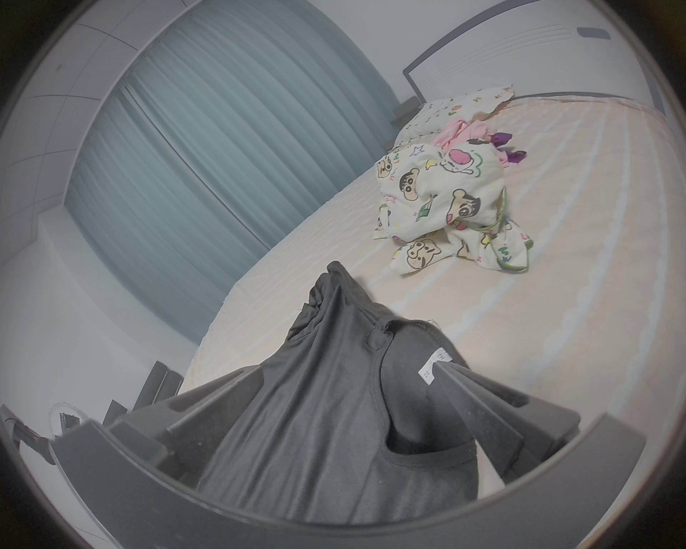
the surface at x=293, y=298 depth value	446 mm
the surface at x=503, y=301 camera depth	146 mm
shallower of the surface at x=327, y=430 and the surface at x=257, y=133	the surface at x=327, y=430
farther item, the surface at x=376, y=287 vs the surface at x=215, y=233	the surface at x=215, y=233
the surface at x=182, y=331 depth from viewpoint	1777 mm
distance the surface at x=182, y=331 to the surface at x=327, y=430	2604 mm
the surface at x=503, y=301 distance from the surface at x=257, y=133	1689 mm
